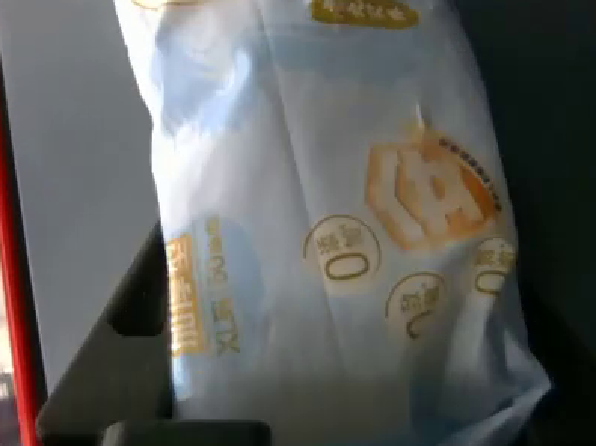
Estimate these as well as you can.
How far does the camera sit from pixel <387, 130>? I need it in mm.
79 millimetres

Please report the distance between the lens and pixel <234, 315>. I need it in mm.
75 millimetres

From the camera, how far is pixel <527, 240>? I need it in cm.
18.3 centimetres

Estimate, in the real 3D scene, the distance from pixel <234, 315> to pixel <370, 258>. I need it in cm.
2.2 centimetres

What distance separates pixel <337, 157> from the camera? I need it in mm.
78 millimetres

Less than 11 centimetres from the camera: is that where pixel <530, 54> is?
no

